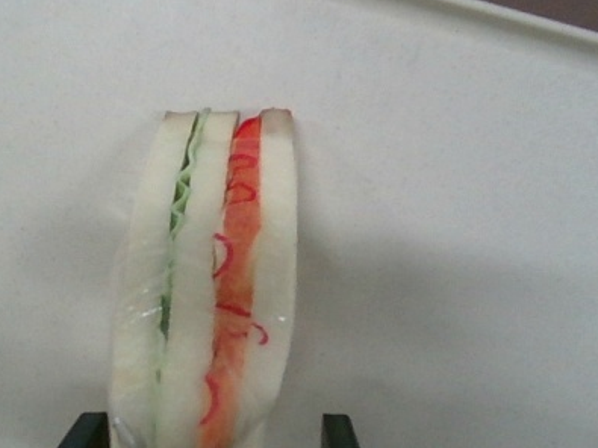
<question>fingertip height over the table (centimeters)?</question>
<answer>7.3 cm.</answer>
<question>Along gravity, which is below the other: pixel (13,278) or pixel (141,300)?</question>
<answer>Pixel (13,278).</answer>
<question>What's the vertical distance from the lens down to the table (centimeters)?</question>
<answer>22.3 cm.</answer>
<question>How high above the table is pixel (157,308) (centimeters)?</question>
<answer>7.8 cm.</answer>
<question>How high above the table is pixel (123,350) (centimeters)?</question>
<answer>8.3 cm.</answer>
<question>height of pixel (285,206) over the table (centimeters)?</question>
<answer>6.0 cm.</answer>
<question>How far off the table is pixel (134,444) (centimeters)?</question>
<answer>9.4 cm.</answer>
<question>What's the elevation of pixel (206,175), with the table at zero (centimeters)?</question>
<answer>5.3 cm.</answer>
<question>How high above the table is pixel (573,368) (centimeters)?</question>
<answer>0.0 cm.</answer>
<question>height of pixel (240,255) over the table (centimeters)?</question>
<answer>7.0 cm.</answer>
